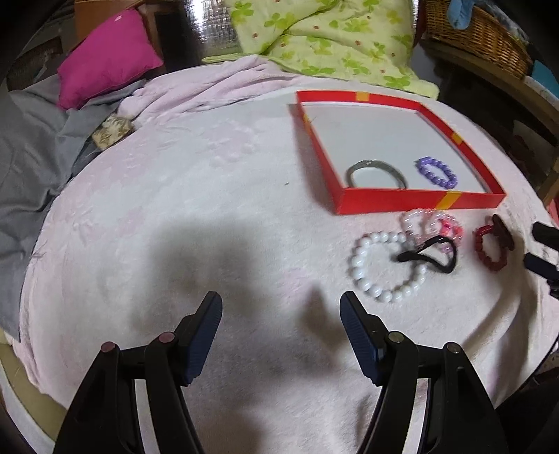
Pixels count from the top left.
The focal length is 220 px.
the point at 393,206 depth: 18 cm
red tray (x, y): 412,200
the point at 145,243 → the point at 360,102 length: 41 cm
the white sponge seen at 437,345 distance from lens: Not in this picture
